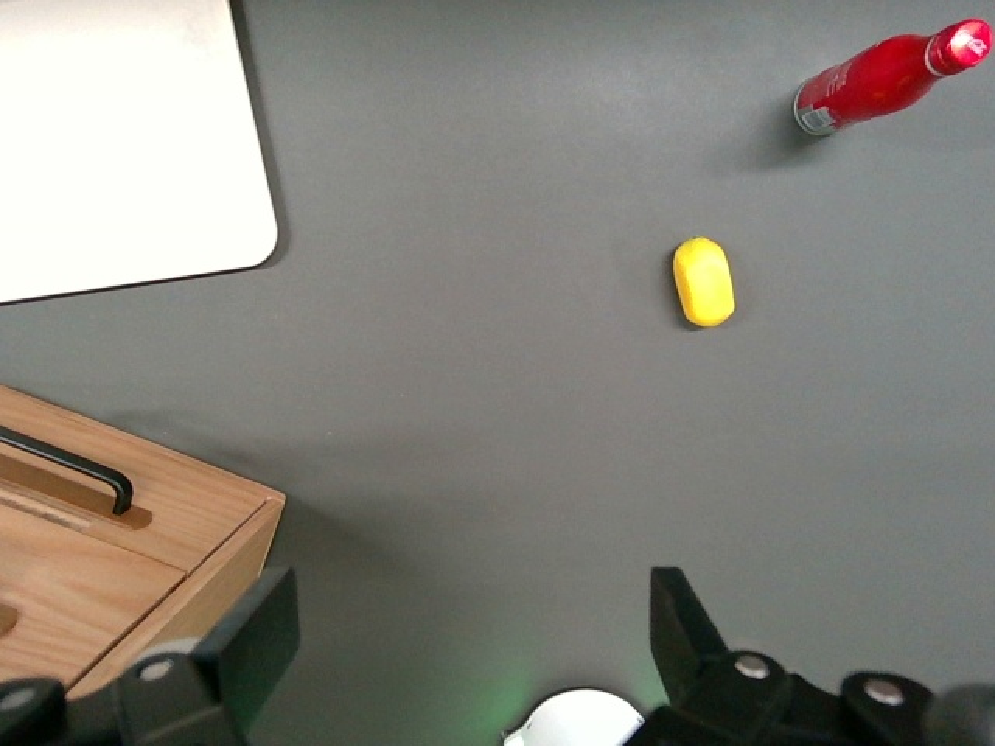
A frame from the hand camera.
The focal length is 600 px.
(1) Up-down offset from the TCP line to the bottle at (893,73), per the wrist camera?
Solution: 22.3 cm up in the tool frame.
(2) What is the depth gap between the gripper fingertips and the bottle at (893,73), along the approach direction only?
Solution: 27.9 cm more.
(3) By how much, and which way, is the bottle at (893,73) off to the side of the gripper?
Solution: It comes to 27.2 cm right.
